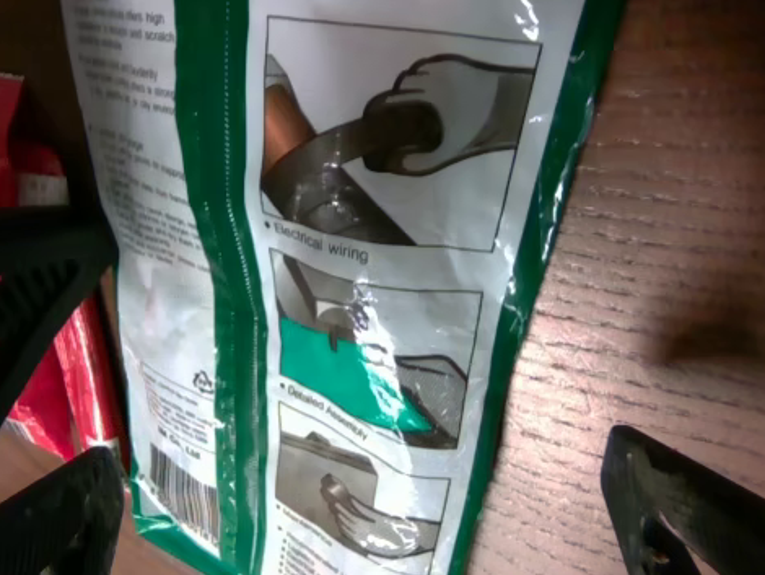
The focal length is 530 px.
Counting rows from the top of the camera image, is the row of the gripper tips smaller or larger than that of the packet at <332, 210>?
larger
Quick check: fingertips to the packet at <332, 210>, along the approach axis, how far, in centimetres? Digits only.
4.4
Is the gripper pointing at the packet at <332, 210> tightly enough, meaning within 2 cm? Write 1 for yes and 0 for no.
0
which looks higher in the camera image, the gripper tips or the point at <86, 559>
the gripper tips
